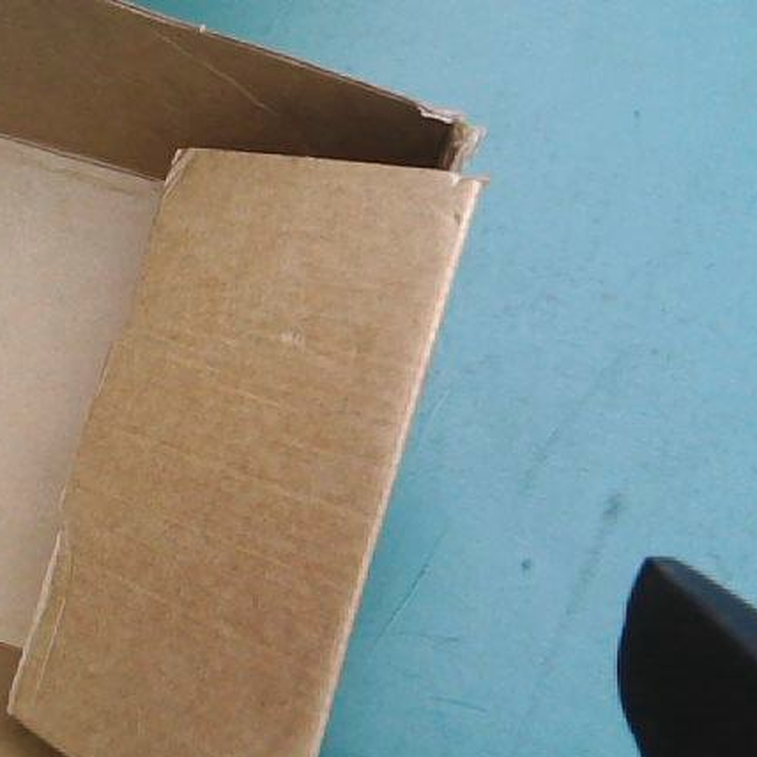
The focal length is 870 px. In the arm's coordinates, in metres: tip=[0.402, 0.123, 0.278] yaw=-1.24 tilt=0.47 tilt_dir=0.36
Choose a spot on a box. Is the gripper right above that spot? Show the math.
Box: at (89, 273)
Going straight down, the gripper lands at: (298, 530)
Error right in the image: about -0.077 m
Error up in the image: about 0.092 m
Image right, in the arm's axes = (cos(yaw), sin(yaw)) = (cos(-1.24), sin(-1.24)) = (0.325, -0.946)
Image up, in the arm's axes = (-sin(yaw), cos(yaw)) = (0.946, 0.325)
Move = error right * image right + error up * image up = -0.077 * (0.325, -0.946) + 0.092 * (0.946, 0.325) = (0.062, 0.103) m
New position = tip + move = (0.402, 0.123) + (0.062, 0.103) = (0.464, 0.226) m
Distance to move = sqrt(0.062^2 + 0.103^2) = 0.120 m
Lined up (within 0.02 m)? 0.120 >= 0.02, so no
